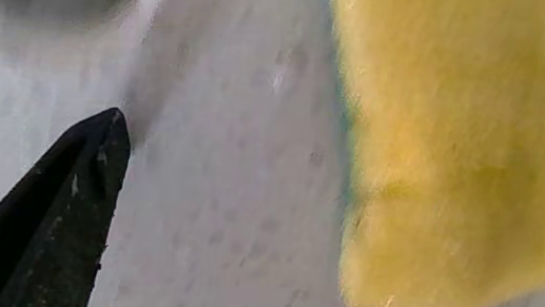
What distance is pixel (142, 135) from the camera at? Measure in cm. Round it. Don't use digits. Thirteen centimetres
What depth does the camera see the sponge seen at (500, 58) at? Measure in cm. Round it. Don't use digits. Eleven centimetres
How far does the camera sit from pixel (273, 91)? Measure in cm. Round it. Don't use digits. Thirteen centimetres
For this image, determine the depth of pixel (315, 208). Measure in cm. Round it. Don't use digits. Fifteen centimetres
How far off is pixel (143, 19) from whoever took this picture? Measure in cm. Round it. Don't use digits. Twelve centimetres
